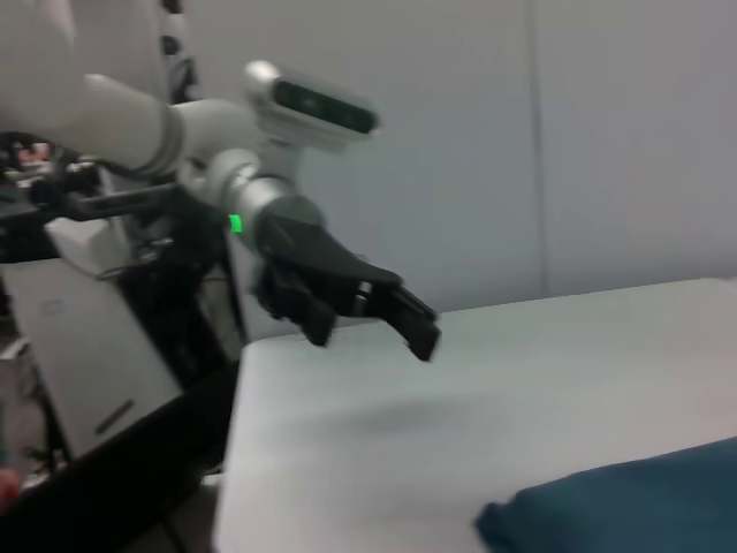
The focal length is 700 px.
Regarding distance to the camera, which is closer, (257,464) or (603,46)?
(257,464)

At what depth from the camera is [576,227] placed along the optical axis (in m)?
0.899

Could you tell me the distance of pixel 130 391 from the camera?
184.8 cm

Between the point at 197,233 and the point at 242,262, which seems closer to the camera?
the point at 242,262

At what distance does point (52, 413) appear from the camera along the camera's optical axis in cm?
193.6

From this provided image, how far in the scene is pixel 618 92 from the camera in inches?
33.86

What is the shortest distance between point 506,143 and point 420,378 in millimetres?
350

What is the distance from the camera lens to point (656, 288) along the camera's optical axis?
0.832 metres

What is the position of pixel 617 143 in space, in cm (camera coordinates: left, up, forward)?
(-30.2, 17.0, 87.5)

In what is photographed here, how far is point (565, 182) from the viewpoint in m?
0.884

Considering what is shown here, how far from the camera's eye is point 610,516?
40.9 cm

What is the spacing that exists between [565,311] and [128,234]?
4.240 feet

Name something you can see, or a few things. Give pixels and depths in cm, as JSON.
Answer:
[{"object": "shirt", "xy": [622, 507], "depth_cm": 41.2}]

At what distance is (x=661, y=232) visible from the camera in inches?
35.67

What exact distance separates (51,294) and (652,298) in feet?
4.876

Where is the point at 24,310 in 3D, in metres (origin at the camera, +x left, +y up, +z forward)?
(0.881, -0.078, 1.771)

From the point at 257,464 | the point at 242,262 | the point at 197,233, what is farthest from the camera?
the point at 197,233

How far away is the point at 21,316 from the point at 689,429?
5.517 feet
